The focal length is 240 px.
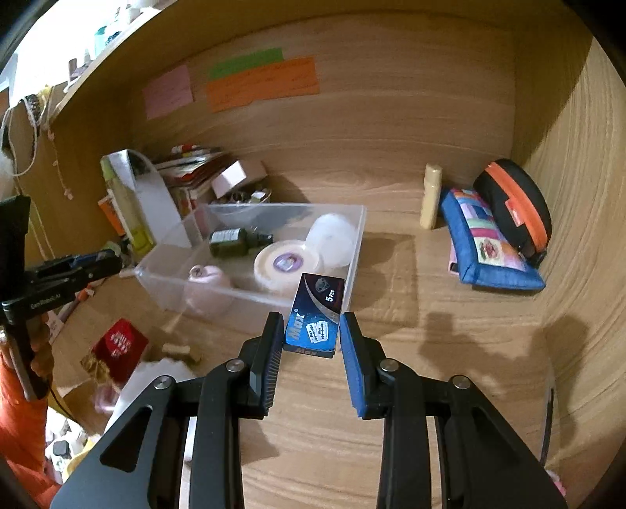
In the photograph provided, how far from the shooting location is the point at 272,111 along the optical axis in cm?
34.3

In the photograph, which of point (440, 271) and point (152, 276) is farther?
point (440, 271)

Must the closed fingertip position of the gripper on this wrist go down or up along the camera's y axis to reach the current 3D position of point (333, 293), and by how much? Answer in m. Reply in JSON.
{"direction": "up", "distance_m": 0.019}

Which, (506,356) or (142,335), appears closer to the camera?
(506,356)

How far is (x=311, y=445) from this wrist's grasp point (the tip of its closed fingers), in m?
0.118

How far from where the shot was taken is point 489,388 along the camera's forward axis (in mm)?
158

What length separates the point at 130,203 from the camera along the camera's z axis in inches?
14.60

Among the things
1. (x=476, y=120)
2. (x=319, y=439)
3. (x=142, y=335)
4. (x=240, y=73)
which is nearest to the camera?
(x=319, y=439)

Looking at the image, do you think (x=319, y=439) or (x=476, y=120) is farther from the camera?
(x=476, y=120)

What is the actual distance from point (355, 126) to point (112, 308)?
49.8 cm

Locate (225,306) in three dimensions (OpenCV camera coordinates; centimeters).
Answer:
(-8.1, 4.4, 22.4)

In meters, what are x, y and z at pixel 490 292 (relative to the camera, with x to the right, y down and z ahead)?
(0.229, 0.040, 0.242)

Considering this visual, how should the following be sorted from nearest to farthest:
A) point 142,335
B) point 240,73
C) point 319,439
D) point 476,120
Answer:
point 319,439, point 142,335, point 476,120, point 240,73

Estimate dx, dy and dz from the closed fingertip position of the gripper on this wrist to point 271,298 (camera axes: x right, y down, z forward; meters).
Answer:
(-0.031, -0.006, 0.062)

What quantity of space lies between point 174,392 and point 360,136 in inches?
15.10

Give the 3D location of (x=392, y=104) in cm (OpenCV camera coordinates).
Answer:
(12.3, -23.1, 28.9)

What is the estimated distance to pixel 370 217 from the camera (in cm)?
40.0

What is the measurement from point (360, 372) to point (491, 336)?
0.225m

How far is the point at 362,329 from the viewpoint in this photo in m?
0.240

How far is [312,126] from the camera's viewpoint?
34.6 centimetres

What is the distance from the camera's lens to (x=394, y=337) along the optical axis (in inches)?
8.91

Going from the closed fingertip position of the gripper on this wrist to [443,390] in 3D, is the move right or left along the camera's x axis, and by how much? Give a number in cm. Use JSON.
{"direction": "right", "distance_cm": 4.5}

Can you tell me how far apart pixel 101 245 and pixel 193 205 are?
0.867 feet

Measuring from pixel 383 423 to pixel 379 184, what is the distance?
347mm

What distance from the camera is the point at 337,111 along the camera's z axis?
319 mm

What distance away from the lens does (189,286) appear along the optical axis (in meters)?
0.219

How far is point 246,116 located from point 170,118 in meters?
0.185
